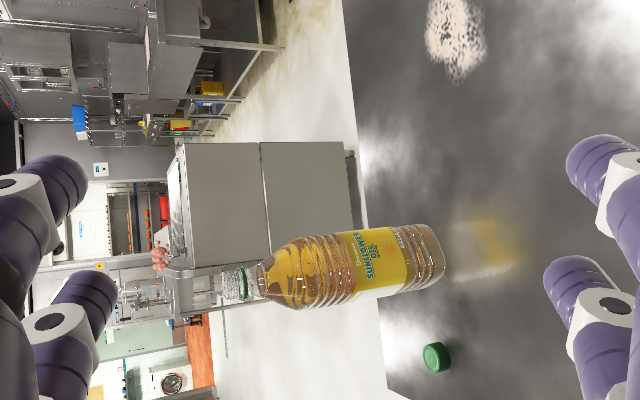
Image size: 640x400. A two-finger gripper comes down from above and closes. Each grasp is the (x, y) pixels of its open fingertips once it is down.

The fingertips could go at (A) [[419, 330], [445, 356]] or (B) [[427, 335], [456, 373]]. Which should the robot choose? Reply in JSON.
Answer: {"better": "B", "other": "finger_hits_object"}

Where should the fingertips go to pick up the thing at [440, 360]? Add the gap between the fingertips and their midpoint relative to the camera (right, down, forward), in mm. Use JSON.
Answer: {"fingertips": [[432, 334], [447, 379]], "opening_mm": 57, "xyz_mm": [157, 205, 570]}

